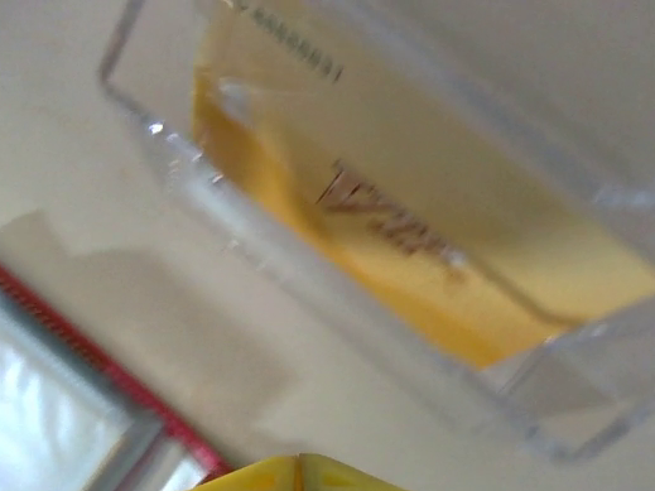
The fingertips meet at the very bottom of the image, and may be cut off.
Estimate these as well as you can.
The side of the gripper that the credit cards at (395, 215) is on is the right.
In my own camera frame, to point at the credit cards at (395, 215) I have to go up.
